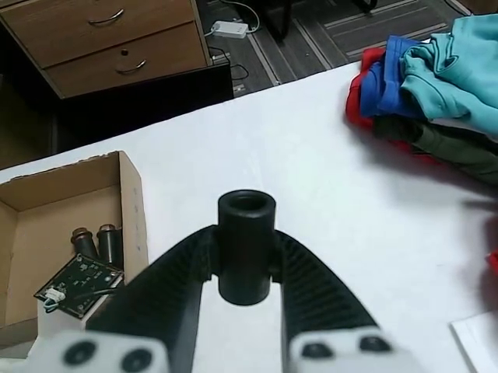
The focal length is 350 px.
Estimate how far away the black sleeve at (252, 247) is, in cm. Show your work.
Physical size ~ 2.1 cm
Opposite edges: (218, 247), (275, 248)
Apparent size = sqrt((275 - 218)**2 + (248 - 247)**2) = 57 px
Distance from the camera = focal length * physical size / apparent size = 350 * 2.1 / 57 = 12.9 cm
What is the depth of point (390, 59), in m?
0.398
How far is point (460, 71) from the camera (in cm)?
32.5
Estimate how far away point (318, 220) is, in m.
0.354
